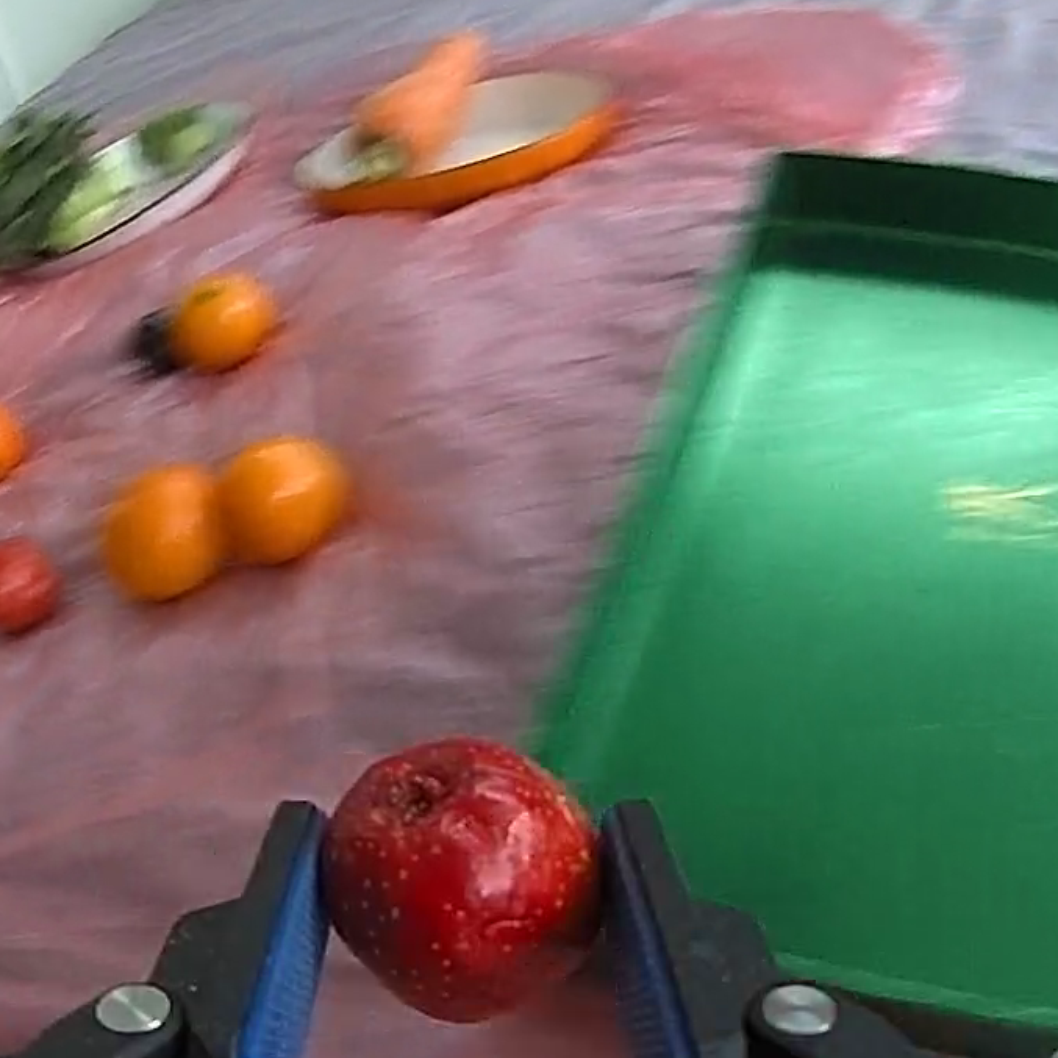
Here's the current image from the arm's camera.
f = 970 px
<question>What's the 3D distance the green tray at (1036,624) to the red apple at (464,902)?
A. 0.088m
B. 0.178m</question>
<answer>B</answer>
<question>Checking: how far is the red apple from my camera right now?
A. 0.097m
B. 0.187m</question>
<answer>A</answer>
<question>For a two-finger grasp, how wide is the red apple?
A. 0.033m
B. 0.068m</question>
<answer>A</answer>
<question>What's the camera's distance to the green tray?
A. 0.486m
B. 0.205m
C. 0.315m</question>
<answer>B</answer>
